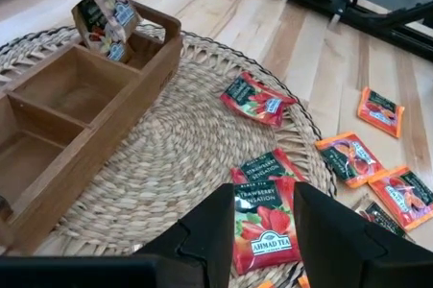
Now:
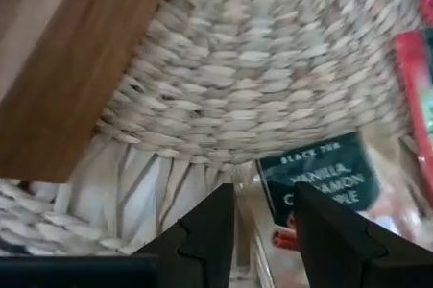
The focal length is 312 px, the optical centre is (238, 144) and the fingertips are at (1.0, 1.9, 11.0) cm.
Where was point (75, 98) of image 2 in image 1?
[55, 206]
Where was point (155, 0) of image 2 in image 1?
[100, 165]
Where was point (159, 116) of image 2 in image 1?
[92, 222]
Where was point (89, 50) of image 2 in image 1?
[69, 185]
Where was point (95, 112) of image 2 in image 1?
[57, 218]
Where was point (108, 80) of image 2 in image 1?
[70, 200]
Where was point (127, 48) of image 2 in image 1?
[82, 187]
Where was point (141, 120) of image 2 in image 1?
[82, 223]
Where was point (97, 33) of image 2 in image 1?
[72, 178]
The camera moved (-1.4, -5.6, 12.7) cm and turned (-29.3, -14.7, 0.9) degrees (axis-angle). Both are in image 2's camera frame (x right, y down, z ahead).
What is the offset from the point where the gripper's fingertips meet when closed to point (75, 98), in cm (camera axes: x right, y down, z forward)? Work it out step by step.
Same point in image 1: (55, 206)
Lens distortion: small
Corrected for the turn = (55, 206) rotated by (29.3, 14.7, -0.9) degrees = (148, 46)
Disparity in x = 148 − 75 = 73 px
Pixels from centre = 148 − 238 = -90 px
Depth = (focal length × move right − pixels from centre × move ahead) ÷ disparity = (312 × (-1.4) − (-90) × 12.7) ÷ 73 = (-436.8 − (-1143)) ÷ 73 = 706.2 ÷ 73 = 9.7 cm
Right of the camera = (x − centre x) × depth ÷ focal length = (75 − 238) × 9.7 ÷ 312 = -5.1 cm
Down from the camera = (y − centre y) × depth ÷ focal length = (98 − 144) × 9.7 ÷ 312 = -1.4 cm
Offset = (right, down, depth) − fingertips = (-5.1, -1.4, 9.7) − (1.0, 1.9, 11.0) = (-6.1, -3.3, -1.3) cm
Between the fingers? no
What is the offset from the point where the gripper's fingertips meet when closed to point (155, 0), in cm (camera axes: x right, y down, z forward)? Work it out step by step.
Same point in image 1: (100, 165)
Lens distortion: small
Corrected for the turn = (100, 165) rotated by (29.3, 14.7, -0.9) degrees = (180, 1)
Disparity in x = 180 − 155 = 25 px
Pixels from centre = 180 − 238 = -58 px
Depth = (focal length × move right − pixels from centre × move ahead) ÷ disparity = (312 × (-1.4) − (-58) × 12.7) ÷ 25 = (-436.8 − (-736.6)) ÷ 25 = 299.8 ÷ 25 = 12.0 cm
Right of the camera = (x − centre x) × depth ÷ focal length = (155 − 238) × 12.0 ÷ 312 = -3.2 cm
Down from the camera = (y − centre y) × depth ÷ focal length = (0 − 144) × 12.0 ÷ 312 = -5.5 cm
Offset = (right, down, depth) − fingertips = (-3.2, -5.5, 12.0) − (1.0, 1.9, 11.0) = (-4.2, -7.4, 1.0) cm
Between the fingers? no
